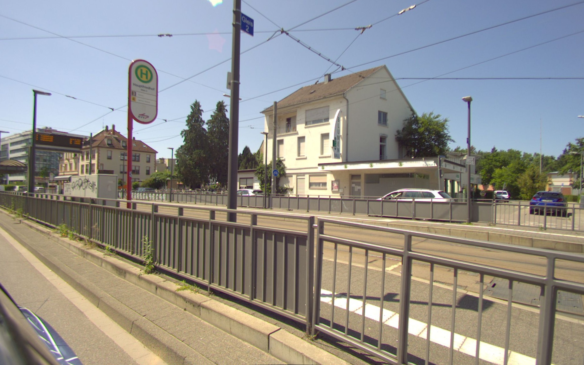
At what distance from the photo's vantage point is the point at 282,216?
46.4 ft

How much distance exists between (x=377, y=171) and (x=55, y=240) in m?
22.8

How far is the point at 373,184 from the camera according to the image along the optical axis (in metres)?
25.9

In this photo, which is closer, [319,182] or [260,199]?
[260,199]

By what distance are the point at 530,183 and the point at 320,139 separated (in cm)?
5093

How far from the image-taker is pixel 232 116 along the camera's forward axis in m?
3.42

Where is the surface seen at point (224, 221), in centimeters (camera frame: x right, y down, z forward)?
(-293, 182, 1421)

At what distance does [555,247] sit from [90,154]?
234ft

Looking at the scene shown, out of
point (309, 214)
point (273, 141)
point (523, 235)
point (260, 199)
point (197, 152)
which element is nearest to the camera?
point (523, 235)

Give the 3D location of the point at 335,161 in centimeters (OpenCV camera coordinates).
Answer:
(448, -187, 2851)

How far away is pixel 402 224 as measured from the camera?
10.4 metres

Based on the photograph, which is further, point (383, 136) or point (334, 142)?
point (383, 136)

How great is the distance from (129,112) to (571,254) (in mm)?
10444

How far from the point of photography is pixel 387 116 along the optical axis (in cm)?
3159

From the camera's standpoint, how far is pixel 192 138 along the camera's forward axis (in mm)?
49944

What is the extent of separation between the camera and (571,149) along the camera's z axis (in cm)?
4686

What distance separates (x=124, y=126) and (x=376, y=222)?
8687 mm

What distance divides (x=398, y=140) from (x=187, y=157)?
33.9 metres

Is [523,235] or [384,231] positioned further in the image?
[384,231]

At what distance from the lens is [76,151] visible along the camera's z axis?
1295cm

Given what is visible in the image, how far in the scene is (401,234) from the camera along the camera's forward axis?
10.3 m

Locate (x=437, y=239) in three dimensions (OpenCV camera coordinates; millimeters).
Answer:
(4561, 1717, 9215)

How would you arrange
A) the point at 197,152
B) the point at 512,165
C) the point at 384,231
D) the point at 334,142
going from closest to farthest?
the point at 384,231
the point at 334,142
the point at 197,152
the point at 512,165
